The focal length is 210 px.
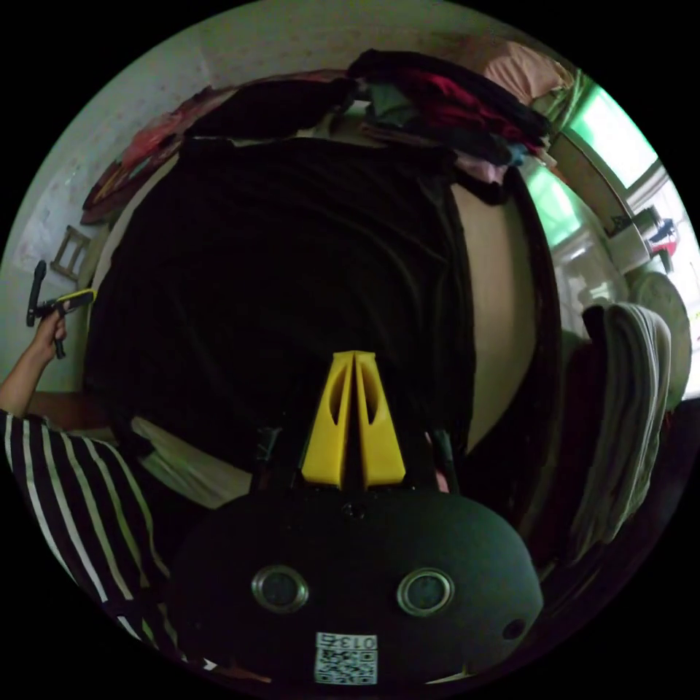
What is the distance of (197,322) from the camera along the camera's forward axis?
9.03 inches

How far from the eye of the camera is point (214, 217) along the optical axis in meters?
0.240

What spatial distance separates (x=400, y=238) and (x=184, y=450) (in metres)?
0.425

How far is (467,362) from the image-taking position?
240 mm

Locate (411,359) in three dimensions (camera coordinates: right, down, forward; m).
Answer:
(0.069, 0.002, 0.238)

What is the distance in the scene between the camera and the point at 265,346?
9.13 inches

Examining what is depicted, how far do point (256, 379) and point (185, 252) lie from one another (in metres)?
0.242

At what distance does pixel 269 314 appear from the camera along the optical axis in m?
0.234

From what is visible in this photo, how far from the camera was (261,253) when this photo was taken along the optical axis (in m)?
0.239

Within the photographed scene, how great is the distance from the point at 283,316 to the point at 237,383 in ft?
0.327

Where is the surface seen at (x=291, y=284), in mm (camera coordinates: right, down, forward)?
(-76, -89, 238)

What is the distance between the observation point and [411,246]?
245 millimetres

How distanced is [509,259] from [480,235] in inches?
2.53

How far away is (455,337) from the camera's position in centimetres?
24.2

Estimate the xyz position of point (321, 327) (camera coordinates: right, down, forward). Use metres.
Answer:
(-0.037, -0.034, 0.236)

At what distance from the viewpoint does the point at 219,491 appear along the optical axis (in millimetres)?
212

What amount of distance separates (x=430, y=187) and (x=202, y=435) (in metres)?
0.504

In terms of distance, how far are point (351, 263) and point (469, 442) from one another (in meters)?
0.276
